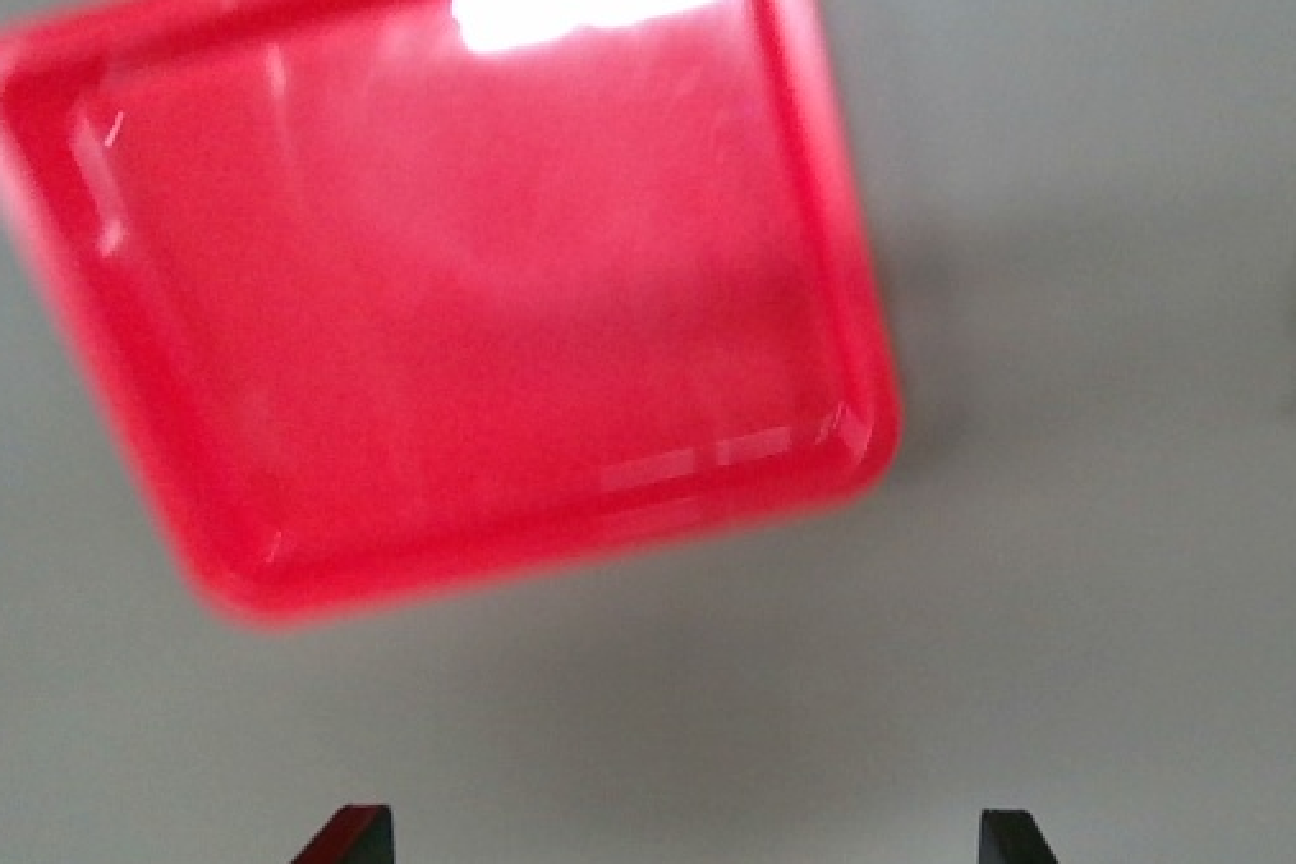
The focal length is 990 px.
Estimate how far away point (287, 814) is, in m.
0.536
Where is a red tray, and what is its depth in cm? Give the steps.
Pixel: (433, 226)
Opposite edges: (69, 338), (843, 145)
Apparent span = sqrt((843 - 69)**2 + (338 - 145)**2) = 798 px
Actual span ~ 33.0 cm
Distance from the camera = focal length * actual span / apparent span = 990 * 33.0 / 798 = 40.9 cm
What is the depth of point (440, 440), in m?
0.457
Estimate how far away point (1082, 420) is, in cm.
45.2
